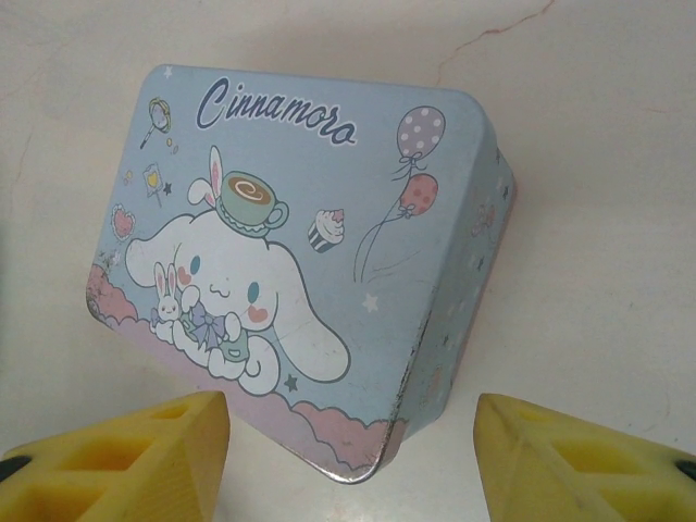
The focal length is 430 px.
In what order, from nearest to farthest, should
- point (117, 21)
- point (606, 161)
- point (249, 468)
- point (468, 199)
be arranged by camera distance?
point (468, 199), point (606, 161), point (249, 468), point (117, 21)

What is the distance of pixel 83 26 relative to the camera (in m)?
0.395

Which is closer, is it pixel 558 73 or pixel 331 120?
pixel 331 120

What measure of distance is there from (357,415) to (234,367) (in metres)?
0.054

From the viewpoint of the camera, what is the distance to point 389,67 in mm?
226

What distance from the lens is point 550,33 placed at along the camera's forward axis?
18.7cm

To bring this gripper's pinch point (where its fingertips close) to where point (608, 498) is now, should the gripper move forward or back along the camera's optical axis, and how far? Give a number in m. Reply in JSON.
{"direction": "back", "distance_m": 0.036}

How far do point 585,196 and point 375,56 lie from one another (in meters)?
0.131

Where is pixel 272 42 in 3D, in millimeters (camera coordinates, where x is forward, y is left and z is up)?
(271, 46, 138)

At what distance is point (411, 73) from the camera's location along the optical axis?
0.219 m

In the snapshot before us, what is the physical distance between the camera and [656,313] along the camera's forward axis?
0.159m

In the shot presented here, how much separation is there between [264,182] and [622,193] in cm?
14.1

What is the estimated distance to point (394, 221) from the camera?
13.4cm

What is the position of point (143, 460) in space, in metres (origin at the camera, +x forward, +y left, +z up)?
(0.064, 0.030, -0.030)

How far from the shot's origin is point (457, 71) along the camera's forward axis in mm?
207

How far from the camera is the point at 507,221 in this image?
18.6 centimetres

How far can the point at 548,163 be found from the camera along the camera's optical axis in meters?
0.182

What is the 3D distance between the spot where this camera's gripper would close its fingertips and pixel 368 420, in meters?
0.043

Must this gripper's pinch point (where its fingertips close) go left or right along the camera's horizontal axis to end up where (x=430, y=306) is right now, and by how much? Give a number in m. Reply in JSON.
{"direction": "right", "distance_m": 0.024}

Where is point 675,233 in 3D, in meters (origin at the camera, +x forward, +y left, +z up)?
(0.158, -0.124, 0.010)

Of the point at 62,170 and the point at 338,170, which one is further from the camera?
the point at 62,170

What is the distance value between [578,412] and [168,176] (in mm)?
200

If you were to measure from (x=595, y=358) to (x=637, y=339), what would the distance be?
0.016 m

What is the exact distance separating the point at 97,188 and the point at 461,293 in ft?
1.084

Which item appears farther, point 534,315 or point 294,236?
point 534,315

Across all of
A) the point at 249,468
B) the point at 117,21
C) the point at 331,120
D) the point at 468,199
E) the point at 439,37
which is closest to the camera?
the point at 468,199

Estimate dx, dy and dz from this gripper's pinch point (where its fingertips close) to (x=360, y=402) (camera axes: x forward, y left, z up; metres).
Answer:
(0.041, -0.003, -0.011)
